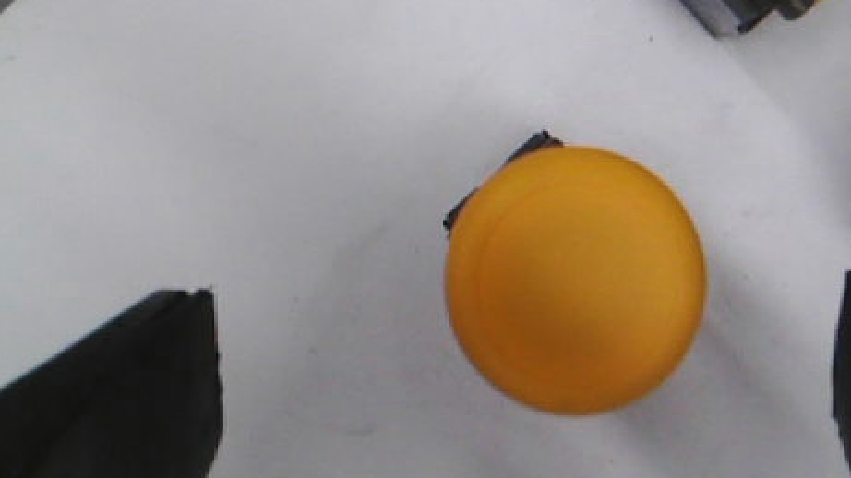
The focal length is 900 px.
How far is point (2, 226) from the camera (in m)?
0.202
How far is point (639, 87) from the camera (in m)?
0.207
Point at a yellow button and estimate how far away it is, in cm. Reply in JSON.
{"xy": [575, 261], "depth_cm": 13.1}
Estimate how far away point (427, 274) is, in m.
0.204
